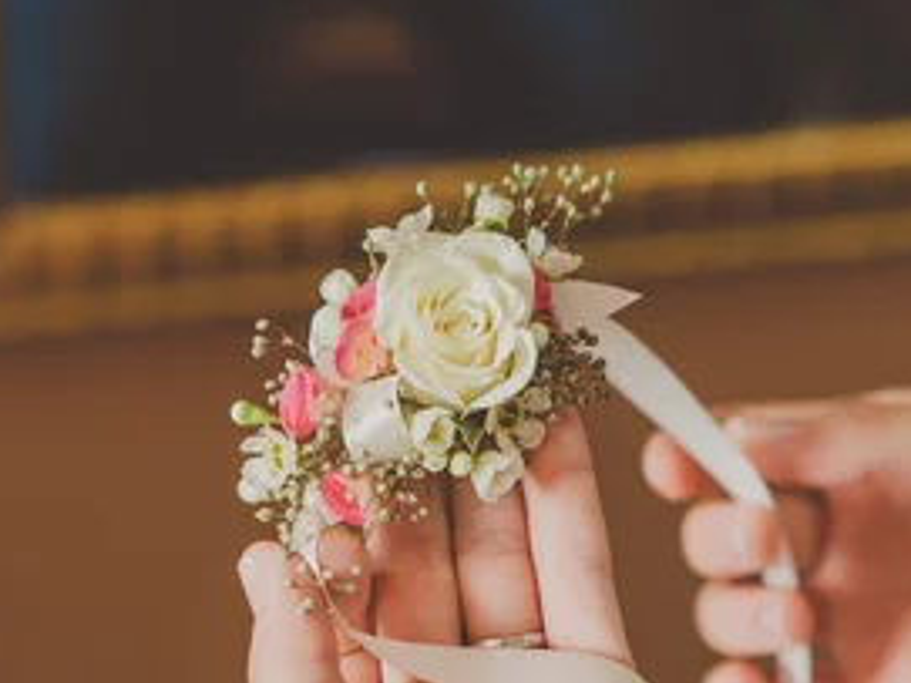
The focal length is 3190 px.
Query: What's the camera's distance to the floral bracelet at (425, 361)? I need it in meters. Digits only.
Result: 0.602
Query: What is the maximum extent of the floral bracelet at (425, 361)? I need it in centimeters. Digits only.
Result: 9.5
